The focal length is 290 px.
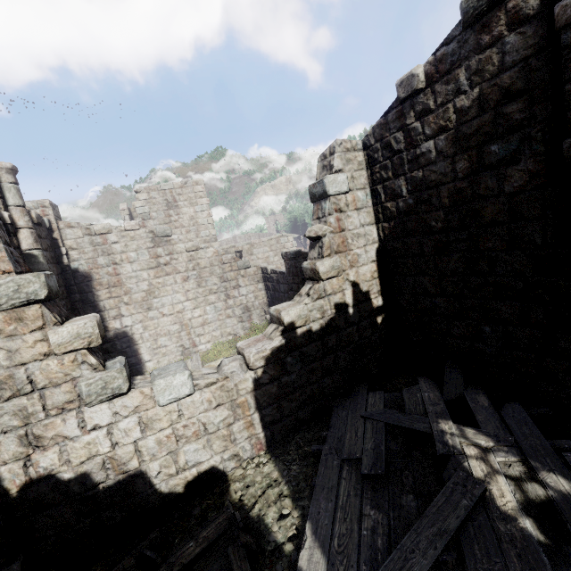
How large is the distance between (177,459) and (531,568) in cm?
529

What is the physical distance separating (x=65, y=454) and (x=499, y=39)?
9.63 m

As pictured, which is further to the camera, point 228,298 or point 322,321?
point 228,298

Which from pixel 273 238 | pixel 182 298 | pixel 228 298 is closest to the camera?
pixel 182 298

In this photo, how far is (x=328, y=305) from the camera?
6.98 metres

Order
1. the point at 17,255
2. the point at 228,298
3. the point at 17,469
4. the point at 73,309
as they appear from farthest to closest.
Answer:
the point at 228,298 → the point at 73,309 → the point at 17,255 → the point at 17,469

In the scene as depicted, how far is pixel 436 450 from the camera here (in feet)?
15.4

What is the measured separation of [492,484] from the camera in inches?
157

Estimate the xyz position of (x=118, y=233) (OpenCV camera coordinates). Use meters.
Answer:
(-7.61, -2.37, 12.98)

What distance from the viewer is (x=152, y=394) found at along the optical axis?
525cm

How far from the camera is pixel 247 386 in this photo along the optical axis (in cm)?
606

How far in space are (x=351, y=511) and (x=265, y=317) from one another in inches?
483

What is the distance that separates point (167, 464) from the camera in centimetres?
539

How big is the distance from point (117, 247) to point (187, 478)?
10.9m

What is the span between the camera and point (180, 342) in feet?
46.7

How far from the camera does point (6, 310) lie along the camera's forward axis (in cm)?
437

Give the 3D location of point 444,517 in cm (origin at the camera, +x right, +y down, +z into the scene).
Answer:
(203, 296, 363)

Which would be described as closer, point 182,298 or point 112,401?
point 112,401

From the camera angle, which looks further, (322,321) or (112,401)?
(322,321)

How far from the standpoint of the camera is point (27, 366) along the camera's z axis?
14.7ft

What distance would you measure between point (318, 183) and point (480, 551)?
6915 millimetres

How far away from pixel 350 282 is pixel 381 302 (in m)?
1.23

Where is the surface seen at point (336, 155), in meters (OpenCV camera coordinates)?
(1.26, -3.19, 7.01)
